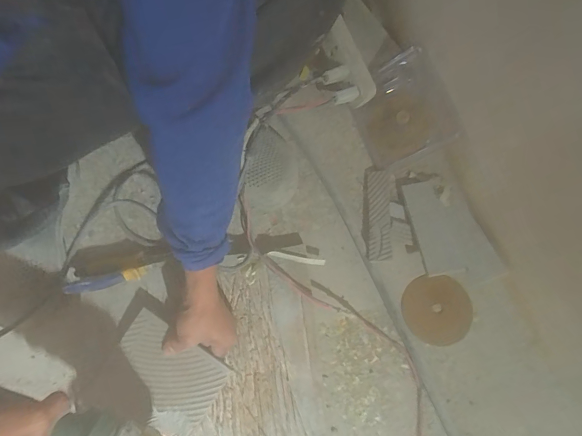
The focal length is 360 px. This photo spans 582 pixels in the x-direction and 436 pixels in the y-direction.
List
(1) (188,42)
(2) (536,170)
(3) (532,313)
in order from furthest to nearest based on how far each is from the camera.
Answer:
1. (3) (532,313)
2. (2) (536,170)
3. (1) (188,42)

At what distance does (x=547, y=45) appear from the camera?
26.2cm

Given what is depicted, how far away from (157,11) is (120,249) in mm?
400

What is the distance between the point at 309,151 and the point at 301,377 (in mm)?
348

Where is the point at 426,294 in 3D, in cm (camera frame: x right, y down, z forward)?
(20.4, 11.5, 53.8)

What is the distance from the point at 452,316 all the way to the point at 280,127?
0.403 m

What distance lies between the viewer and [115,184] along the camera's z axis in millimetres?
589

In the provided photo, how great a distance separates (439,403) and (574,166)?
1.258ft

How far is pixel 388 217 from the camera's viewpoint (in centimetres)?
55.2

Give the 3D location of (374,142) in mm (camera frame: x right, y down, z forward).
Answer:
(139, -125, 596)

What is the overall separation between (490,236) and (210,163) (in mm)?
416

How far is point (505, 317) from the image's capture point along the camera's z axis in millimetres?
518

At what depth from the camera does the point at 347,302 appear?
53.7 cm

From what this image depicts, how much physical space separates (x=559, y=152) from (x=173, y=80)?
30.8cm

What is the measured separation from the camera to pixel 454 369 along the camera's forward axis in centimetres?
51.3

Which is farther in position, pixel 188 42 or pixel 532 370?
pixel 532 370

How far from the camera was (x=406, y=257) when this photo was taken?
552mm

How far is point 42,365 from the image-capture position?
1.713 feet

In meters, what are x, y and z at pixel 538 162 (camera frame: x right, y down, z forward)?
(0.219, -0.050, 0.316)

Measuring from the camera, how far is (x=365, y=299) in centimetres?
53.8

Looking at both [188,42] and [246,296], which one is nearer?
[188,42]

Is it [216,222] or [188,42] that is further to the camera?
[216,222]

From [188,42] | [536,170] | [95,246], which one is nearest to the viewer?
[188,42]
